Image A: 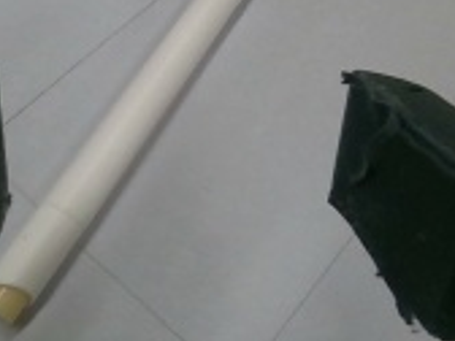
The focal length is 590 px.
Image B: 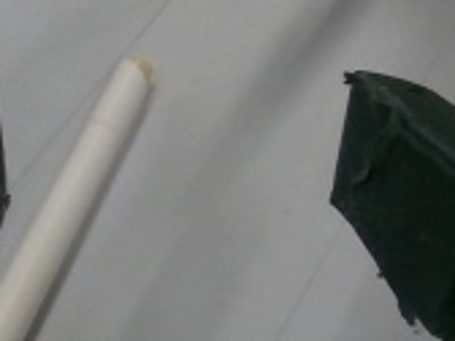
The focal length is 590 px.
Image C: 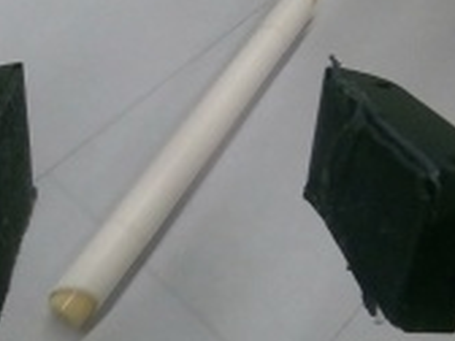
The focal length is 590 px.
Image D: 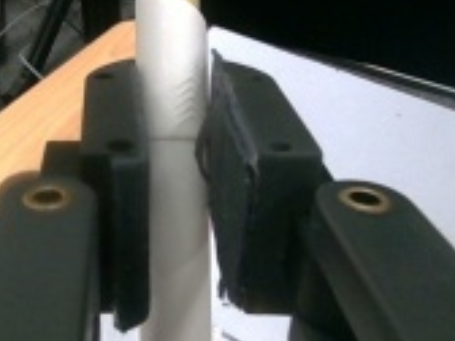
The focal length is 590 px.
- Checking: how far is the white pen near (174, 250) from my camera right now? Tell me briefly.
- I'd estimate 9.8 cm.
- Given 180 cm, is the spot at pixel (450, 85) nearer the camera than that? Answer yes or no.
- Yes
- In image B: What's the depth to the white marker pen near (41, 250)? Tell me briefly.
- Close to 16.4 cm.
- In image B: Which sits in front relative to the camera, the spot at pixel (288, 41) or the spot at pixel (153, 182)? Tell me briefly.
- The spot at pixel (153, 182) is closest.
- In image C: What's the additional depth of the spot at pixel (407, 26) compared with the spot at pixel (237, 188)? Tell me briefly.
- Around 5.0 cm deeper.
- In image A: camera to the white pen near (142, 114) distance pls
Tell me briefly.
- Its depth is about 16.2 cm.
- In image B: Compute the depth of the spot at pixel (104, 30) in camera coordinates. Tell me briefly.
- Depth: 20.9 cm.
